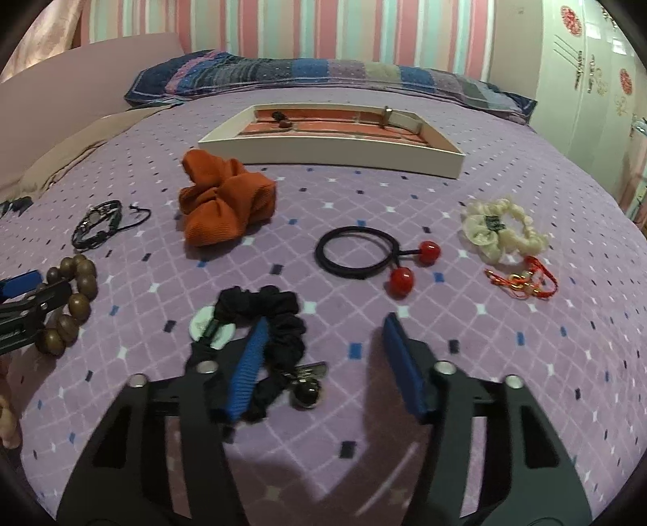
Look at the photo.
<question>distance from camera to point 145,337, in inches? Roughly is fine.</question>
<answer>The camera is 5 inches from point 145,337.</answer>
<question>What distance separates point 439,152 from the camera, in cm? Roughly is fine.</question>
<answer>Looks like 25 centimeters.</answer>
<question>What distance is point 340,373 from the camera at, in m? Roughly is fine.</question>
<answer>Around 0.11 meters.</answer>
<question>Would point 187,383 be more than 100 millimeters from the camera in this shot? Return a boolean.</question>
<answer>false</answer>
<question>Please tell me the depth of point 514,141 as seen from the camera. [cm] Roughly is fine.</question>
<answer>53 centimeters.</answer>
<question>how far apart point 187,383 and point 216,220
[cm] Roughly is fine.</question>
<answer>Close to 11 centimeters.</answer>
